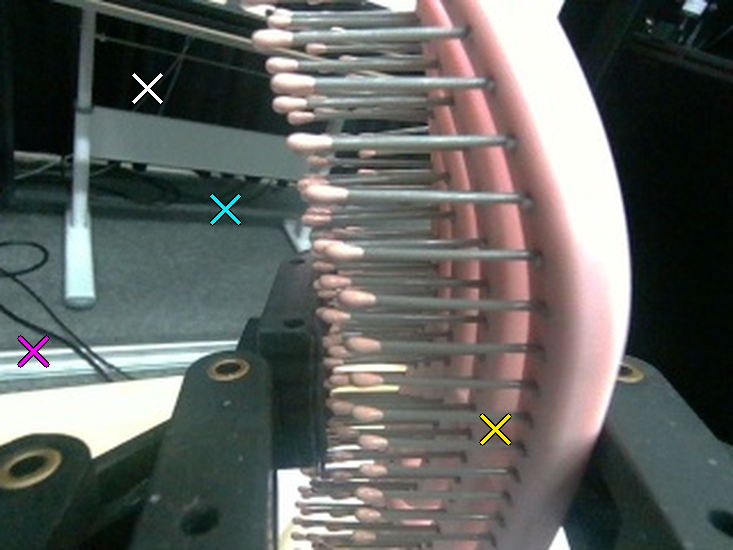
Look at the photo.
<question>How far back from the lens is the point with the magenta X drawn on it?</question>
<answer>1.08 meters</answer>
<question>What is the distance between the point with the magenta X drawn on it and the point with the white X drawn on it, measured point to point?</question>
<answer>0.83 meters</answer>
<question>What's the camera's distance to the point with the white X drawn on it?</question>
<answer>1.46 meters</answer>
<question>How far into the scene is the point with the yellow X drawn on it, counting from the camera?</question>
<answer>0.07 meters</answer>
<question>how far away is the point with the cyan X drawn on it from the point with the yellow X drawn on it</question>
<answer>1.93 meters</answer>
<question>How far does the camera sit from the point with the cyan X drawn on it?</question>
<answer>1.90 meters</answer>
